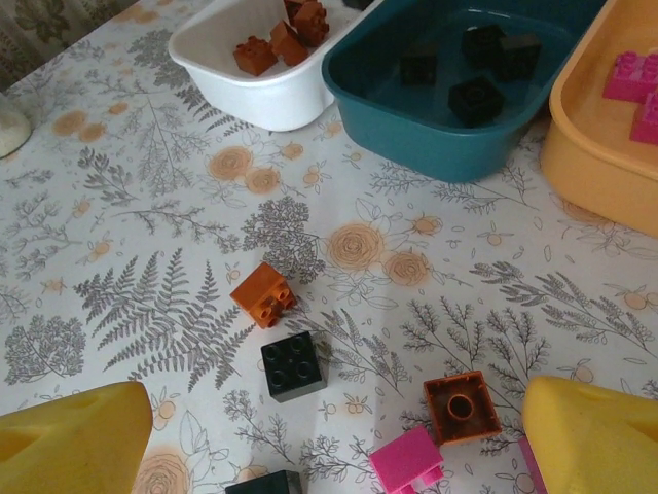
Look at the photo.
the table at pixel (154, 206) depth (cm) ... 34.8
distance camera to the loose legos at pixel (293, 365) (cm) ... 23.5
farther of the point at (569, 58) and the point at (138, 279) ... point at (138, 279)
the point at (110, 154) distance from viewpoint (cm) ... 39.4
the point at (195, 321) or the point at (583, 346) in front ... point at (583, 346)
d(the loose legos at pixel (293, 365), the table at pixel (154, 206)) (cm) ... 20.2
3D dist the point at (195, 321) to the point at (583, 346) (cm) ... 24.9
